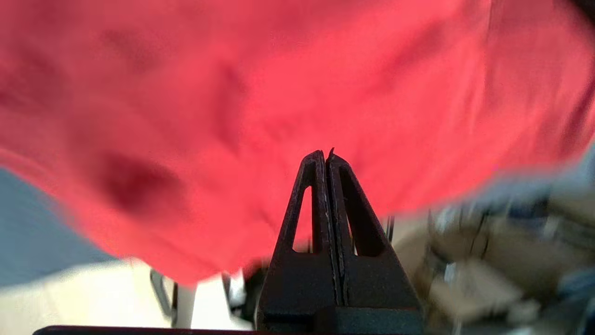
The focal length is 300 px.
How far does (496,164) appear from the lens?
0.997 feet

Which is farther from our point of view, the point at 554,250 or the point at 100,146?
the point at 554,250

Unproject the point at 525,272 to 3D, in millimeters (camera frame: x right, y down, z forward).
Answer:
(885, 390, 1159)

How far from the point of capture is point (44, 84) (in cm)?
14.7

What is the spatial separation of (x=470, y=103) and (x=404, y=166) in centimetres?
7.2

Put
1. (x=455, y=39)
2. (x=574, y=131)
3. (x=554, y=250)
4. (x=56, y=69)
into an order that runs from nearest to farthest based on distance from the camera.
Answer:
(x=56, y=69) → (x=455, y=39) → (x=574, y=131) → (x=554, y=250)

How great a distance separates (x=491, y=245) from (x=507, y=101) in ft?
4.116

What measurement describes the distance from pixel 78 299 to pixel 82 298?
0.034 feet

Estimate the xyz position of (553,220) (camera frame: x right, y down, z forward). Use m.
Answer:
(0.973, 0.186, 1.135)

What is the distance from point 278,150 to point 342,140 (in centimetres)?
4.9

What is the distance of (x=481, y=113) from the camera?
25.8 cm

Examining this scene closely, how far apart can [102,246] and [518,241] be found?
1.437 metres

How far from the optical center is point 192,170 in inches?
7.76

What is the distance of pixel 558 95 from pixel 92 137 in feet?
1.247

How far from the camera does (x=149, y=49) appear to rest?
0.157 m

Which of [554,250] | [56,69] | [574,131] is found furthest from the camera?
[554,250]

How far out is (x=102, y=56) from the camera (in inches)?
5.97

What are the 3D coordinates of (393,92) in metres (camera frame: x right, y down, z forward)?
(0.070, -0.057, 0.218)

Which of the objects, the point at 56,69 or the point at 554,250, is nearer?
the point at 56,69

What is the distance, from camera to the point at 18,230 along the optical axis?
171 mm

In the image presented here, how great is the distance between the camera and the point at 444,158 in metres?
0.269

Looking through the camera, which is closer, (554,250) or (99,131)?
(99,131)

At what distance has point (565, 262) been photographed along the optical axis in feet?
3.518
